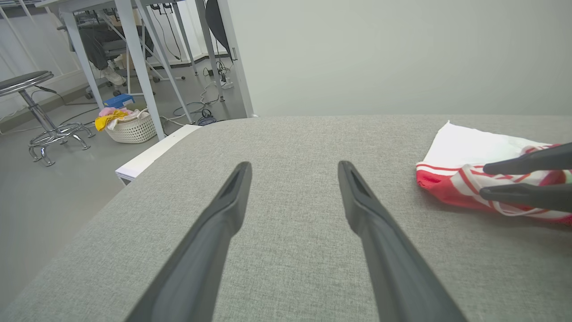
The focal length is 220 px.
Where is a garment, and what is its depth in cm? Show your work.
Pixel: (118, 114)
Opposite edges: (95, 126), (122, 111)
Apparent span = √((122 − 95)² + (126 − 111)²) = 31 px
Actual span ≈ 16.1 cm
Distance = focal length × actual span / apparent span = 220 × 16.1 / 31 = 114.3 cm
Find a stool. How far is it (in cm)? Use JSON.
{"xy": [56, 133], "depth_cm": 125.8}
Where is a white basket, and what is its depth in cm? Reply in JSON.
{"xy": [134, 131], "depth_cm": 117.6}
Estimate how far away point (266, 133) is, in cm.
38.2
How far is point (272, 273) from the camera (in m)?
0.181
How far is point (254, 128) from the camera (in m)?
0.410
